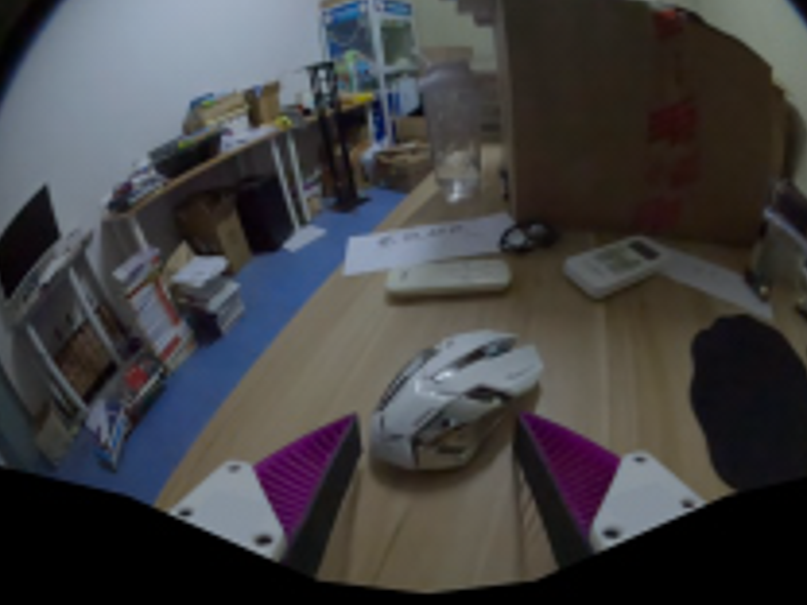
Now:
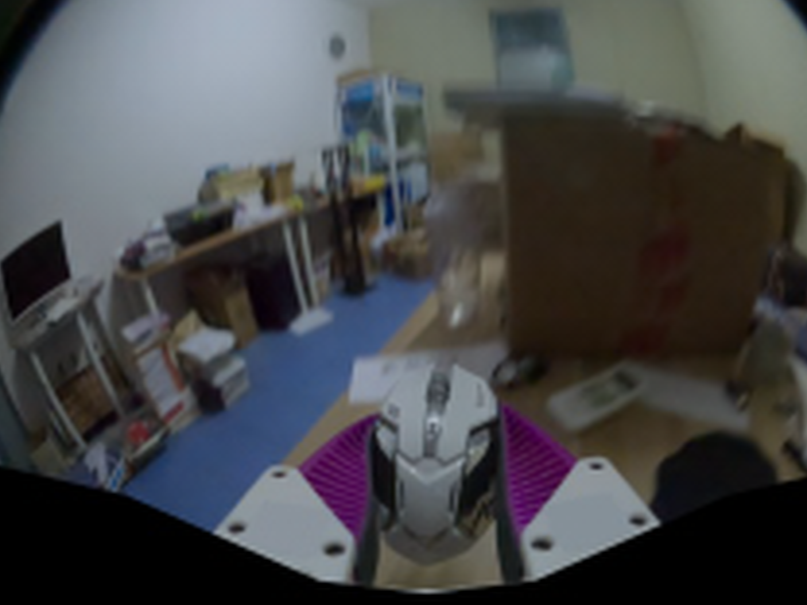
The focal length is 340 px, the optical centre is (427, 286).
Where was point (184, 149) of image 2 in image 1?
[166, 86]
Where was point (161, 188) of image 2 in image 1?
[145, 127]
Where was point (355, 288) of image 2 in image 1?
[347, 203]
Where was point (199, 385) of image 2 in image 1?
[194, 316]
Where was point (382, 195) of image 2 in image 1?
[371, 109]
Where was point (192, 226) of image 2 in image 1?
[178, 156]
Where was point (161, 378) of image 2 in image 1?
[155, 314]
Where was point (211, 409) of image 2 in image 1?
[208, 338]
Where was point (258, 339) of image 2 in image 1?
[251, 262]
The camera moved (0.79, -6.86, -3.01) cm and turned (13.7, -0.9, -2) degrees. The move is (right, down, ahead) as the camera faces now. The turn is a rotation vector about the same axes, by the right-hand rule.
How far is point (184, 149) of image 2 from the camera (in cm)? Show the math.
Same point in image 1: (166, 86)
Lens distortion: too large to triangulate
Depth by eye ≈ 168.7 cm
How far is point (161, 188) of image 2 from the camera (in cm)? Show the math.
Same point in image 1: (145, 127)
Lens distortion: too large to triangulate
Depth by eye ≈ 157.6 cm
